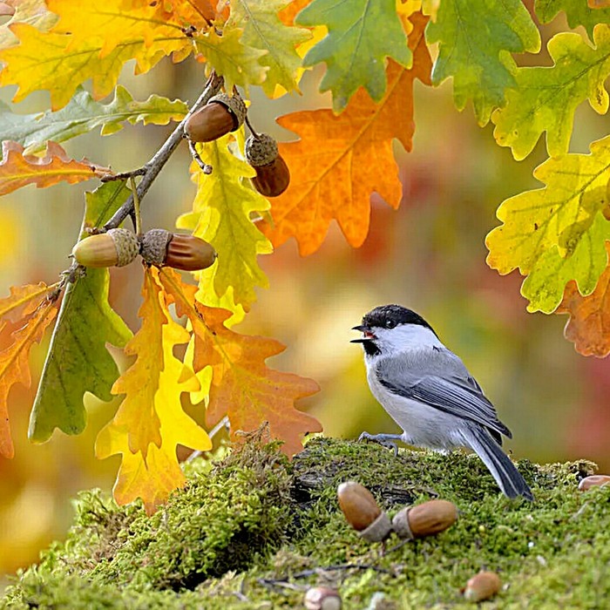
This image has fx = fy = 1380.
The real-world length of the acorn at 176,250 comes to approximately 3 cm.
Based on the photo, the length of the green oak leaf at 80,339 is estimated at 10 cm.
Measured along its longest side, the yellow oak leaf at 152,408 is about 9 cm.
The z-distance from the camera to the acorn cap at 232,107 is 50 cm.
